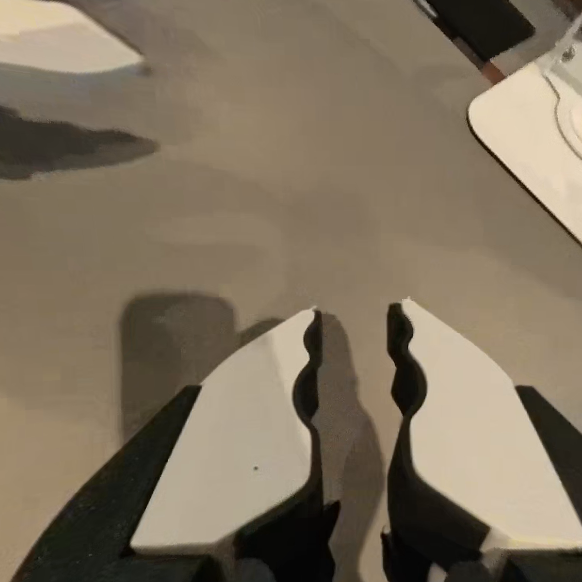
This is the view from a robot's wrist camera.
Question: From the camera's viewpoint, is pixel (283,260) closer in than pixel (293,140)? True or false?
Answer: true

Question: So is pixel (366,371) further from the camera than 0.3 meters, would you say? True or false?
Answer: false

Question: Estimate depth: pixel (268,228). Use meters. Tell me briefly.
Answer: The camera is 0.234 meters from pixel (268,228).

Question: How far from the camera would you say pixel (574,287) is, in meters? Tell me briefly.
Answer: Roughly 0.258 meters from the viewpoint.

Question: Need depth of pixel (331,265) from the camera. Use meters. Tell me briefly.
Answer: The depth is 0.230 meters.

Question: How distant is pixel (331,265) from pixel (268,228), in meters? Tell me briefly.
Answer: About 0.039 meters.

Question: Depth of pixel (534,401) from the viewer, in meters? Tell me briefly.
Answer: The camera is 0.077 meters from pixel (534,401).

